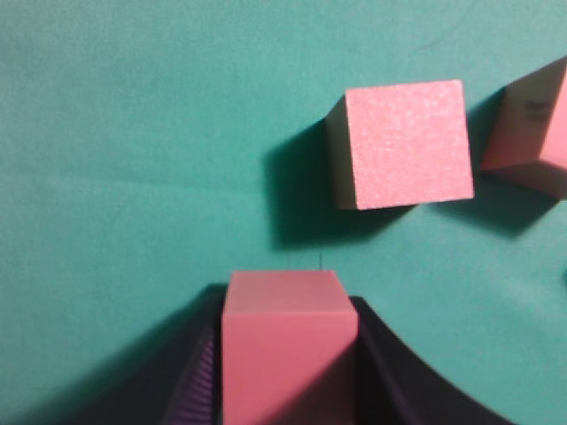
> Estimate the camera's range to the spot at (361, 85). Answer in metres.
Around 0.142 m
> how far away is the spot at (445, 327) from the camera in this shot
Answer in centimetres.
Around 14.1 cm
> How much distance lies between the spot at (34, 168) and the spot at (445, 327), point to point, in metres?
Around 0.138 m
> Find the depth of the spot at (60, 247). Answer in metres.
Around 0.134 m
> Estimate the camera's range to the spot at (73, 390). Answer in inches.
Around 5.2 in
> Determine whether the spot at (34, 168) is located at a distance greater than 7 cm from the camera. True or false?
True
